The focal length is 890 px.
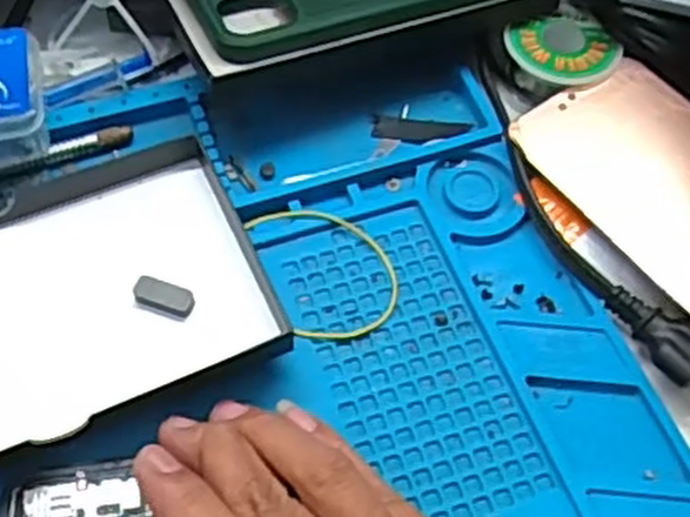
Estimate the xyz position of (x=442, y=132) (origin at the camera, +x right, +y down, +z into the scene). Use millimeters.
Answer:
(45, -59, 413)

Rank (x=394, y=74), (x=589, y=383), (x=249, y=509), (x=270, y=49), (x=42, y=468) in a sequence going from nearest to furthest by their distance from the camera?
(x=249, y=509), (x=42, y=468), (x=589, y=383), (x=270, y=49), (x=394, y=74)

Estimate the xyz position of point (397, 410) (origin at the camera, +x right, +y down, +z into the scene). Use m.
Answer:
(0.020, 0.057, 0.342)

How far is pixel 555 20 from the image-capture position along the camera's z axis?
41.9 cm

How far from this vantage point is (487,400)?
0.346m

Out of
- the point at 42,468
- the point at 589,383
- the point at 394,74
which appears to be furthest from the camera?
the point at 394,74

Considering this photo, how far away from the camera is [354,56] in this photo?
43.4 cm

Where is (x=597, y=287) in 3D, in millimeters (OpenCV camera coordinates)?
(103, 11, 369)

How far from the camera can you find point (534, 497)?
1.076 ft

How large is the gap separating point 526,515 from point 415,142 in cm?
16.9

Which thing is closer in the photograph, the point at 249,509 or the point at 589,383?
the point at 249,509

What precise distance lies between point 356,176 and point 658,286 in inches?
5.21

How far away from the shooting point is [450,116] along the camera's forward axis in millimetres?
416

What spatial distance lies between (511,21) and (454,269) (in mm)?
131

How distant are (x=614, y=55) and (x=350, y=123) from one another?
12.4 cm

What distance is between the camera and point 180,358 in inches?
13.05

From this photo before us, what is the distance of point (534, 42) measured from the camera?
1.355 feet

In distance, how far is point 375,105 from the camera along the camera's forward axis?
419 millimetres

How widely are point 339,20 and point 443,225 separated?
10.2cm

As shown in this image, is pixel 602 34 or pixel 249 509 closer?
pixel 249 509

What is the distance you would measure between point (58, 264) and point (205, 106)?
4.01 inches

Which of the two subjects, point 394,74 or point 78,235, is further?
point 394,74

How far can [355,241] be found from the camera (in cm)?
37.9
